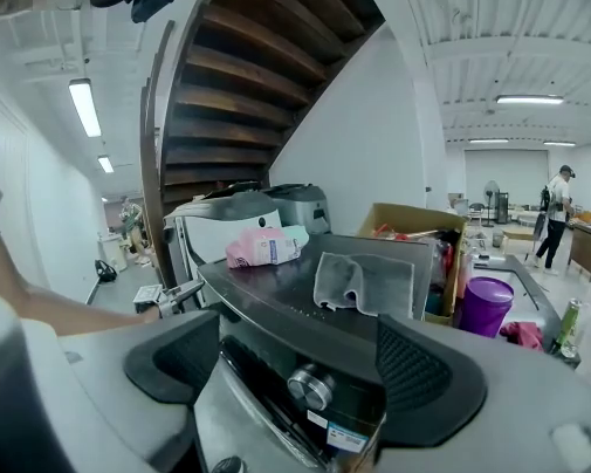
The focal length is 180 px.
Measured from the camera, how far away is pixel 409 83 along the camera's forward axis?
0.934 m

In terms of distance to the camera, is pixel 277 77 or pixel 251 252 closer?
pixel 251 252

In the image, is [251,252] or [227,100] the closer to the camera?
[251,252]

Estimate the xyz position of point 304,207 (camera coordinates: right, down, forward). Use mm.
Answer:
(72, -220, 1338)

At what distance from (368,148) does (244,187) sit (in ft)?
3.488

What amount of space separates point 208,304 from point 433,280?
1.009 m

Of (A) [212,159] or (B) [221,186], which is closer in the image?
(A) [212,159]

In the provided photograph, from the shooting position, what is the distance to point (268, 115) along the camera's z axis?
1.370 meters

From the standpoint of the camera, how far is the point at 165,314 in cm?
33.3

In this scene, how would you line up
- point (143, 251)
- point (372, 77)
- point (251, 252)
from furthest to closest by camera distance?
point (143, 251) > point (372, 77) > point (251, 252)

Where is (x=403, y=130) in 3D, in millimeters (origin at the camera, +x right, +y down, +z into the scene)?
(822, -801, 1095)

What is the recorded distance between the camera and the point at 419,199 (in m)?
1.184

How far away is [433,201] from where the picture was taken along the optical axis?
155.3 centimetres

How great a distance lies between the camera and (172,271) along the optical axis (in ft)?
5.001

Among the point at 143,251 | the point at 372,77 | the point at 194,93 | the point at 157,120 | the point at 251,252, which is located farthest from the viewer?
the point at 143,251

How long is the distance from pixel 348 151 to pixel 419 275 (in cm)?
136.9

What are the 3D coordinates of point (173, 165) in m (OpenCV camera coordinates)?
(-1.112, -0.638, 1.355)

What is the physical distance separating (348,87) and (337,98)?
0.139m

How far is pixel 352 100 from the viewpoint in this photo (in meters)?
1.224

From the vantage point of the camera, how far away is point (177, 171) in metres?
1.435

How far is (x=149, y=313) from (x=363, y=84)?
1.863m

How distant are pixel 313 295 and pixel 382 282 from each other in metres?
0.139

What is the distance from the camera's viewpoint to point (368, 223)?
1.003 m
